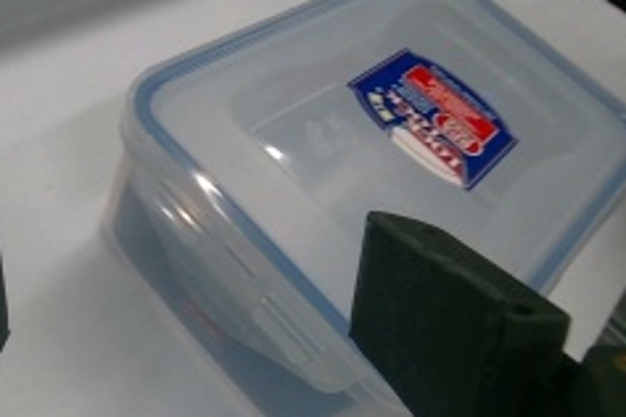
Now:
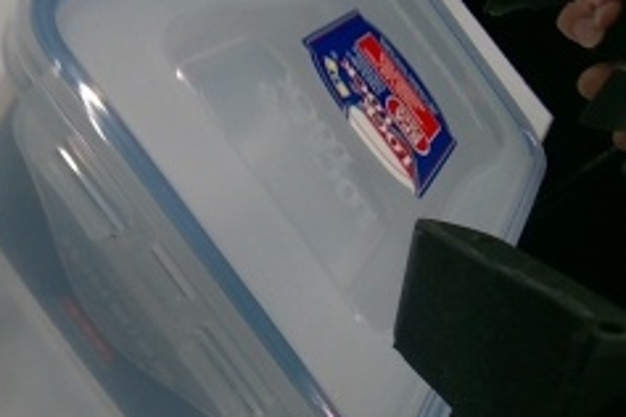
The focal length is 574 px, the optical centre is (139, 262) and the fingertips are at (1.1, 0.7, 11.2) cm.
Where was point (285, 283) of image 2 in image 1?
[334, 263]
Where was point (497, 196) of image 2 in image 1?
[576, 180]
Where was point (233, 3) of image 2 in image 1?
[288, 69]
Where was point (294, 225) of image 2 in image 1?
[343, 223]
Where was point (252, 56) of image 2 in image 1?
[300, 105]
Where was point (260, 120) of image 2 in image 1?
[307, 149]
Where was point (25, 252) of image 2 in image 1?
[153, 270]
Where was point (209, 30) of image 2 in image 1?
[266, 92]
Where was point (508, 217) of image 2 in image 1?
[596, 203]
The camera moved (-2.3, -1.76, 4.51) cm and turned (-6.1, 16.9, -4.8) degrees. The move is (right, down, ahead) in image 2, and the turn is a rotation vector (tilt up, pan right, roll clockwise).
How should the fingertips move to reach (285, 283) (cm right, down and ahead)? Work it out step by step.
Same point in image 1: (334, 263)
Lens distortion: small
With the camera's turn undone = (334, 263) rotated by (6.1, -16.9, 4.8) degrees = (160, 212)
Shift in x = 160 - 285 = -125 px
Pixels from centre = 160 - 139 = 21 px
Depth = (focal length * move right - pixels from centre * move ahead) / shift = (574 * (-2.3) - 21 * 4.51) / (-125) = (-1320.2 - 94.71) / (-125) = -1414.91 / (-125) = 11.3 cm
Right of the camera = (x - centre x) * depth / focal length = (285 - 139) * 11.3 / 574 = 2.9 cm
Down from the camera = (y - centre y) * depth / focal length = (283 - 262) * 11.3 / 574 = 0.4 cm
From the fingertips = (right, down, depth) - fingertips = (2.9, 0.4, 11.3) - (1.1, 0.7, 11.2) = (1.8, -0.3, 0.1) cm
Between the fingers? yes
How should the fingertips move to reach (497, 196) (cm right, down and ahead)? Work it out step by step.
Same point in image 1: (576, 180)
Lens distortion: small
With the camera's turn undone = (576, 180) rotated by (6.1, -16.9, 4.8) degrees = (363, 159)
Shift in x = 363 - 497 = -134 px
Pixels from centre = 363 - 139 = 224 px
Depth = (focal length * move right - pixels from centre * move ahead) / shift = (574 * (-2.3) - 224 * 4.51) / (-134) = (-1320.2 - 1010.24) / (-134) = -2330.44 / (-134) = 17.4 cm
Right of the camera = (x - centre x) * depth / focal length = (497 - 139) * 17.4 / 574 = 10.9 cm
Down from the camera = (y - centre y) * depth / focal length = (196 - 262) * 17.4 / 574 = -2.0 cm
From the fingertips = (right, down, depth) - fingertips = (10.9, -2.0, 17.4) - (1.1, 0.7, 11.2) = (9.8, -2.7, 6.2) cm
Between the fingers? no
